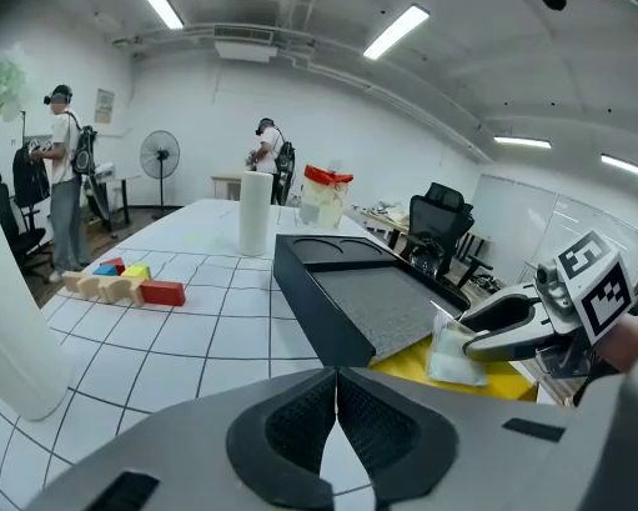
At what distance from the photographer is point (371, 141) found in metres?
3.41

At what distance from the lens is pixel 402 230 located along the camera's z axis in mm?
1492

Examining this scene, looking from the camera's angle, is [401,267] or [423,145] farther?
[423,145]

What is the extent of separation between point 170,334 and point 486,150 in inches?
242.56

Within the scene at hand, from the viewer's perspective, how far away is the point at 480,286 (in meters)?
2.69

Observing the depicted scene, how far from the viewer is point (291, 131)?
3.13 meters

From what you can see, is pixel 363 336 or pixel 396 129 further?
pixel 396 129

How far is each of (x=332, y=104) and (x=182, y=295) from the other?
4.05 meters

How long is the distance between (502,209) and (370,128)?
3.65 metres

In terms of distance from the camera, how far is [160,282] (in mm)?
219

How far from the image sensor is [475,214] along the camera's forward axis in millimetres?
4099

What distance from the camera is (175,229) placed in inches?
18.61

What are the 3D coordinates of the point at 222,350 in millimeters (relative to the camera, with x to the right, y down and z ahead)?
(-108, 102, 182)

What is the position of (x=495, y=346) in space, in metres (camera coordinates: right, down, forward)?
(0.180, 0.090, 0.133)

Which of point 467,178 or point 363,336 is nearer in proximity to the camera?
point 363,336

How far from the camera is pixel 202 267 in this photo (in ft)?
1.06

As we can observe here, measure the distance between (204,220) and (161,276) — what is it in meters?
0.35

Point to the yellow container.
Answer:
(502, 384)

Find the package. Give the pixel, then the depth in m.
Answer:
[451,357], 0.181 m
